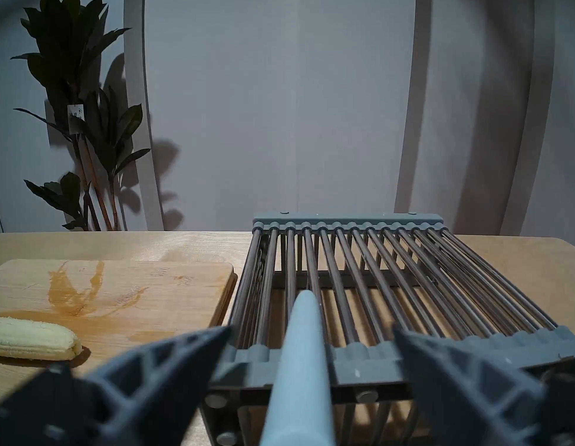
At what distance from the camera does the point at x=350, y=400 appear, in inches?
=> 4.6
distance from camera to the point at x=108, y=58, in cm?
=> 124.8
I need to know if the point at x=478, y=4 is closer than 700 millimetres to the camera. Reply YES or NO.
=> NO
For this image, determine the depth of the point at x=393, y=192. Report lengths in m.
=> 1.416
